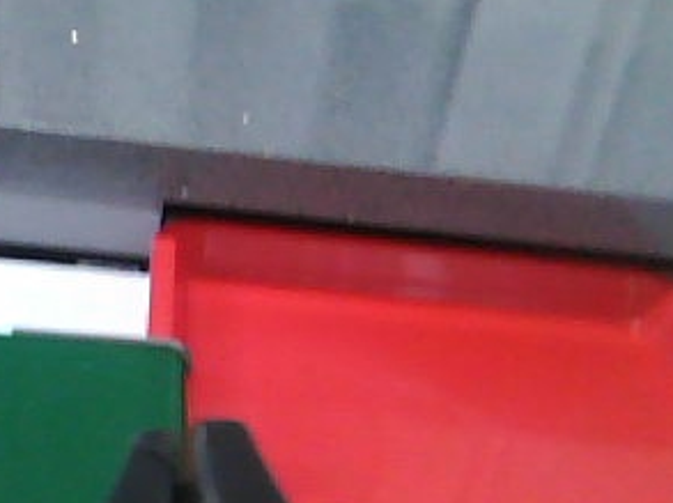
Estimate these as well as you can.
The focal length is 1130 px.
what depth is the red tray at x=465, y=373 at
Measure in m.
I'd say 0.647 meters.
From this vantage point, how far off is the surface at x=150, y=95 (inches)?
The surface at x=150, y=95 sits about 27.0 inches away.
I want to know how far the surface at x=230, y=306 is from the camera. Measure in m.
It's roughly 0.658 meters from the lens.
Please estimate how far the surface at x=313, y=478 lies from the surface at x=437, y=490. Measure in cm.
Around 5.9 centimeters.
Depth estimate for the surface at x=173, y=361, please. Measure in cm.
48.5 centimeters from the camera.
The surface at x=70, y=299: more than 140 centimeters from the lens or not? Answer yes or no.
no
